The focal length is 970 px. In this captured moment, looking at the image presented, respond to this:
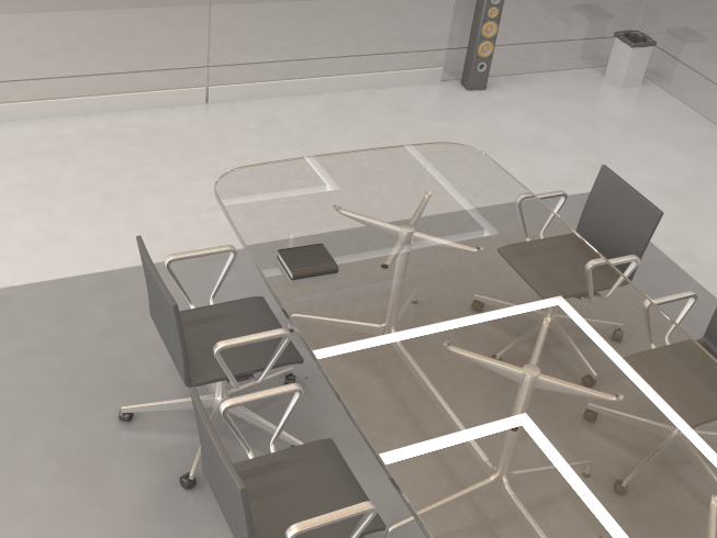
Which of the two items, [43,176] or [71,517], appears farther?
[43,176]

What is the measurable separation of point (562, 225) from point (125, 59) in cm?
299

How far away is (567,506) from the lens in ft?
9.14

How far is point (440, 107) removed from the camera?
6.55 m

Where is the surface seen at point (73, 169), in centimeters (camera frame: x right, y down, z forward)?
(-154, -54, 534)

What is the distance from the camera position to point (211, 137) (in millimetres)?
5819

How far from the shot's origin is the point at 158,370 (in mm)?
4117

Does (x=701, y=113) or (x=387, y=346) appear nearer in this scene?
(x=387, y=346)

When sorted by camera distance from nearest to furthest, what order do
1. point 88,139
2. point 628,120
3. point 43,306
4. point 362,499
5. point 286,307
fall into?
point 362,499
point 286,307
point 43,306
point 88,139
point 628,120

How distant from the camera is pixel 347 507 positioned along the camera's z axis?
279cm

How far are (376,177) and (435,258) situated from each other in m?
0.62

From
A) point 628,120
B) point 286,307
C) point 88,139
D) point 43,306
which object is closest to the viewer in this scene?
point 286,307

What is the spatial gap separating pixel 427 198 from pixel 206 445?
165 cm

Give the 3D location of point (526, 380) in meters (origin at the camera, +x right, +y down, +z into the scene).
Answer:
(0.56, 0.37, 3.22)

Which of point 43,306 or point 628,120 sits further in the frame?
point 628,120

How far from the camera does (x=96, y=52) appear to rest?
18.6 ft

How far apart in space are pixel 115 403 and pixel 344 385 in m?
1.26

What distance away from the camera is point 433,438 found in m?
2.95

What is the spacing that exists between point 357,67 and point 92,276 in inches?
105

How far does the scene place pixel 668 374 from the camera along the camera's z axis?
10.9 feet

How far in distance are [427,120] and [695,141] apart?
1.88 m

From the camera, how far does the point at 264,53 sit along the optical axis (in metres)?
6.14

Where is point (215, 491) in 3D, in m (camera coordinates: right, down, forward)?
(-0.44, 0.68, 2.99)
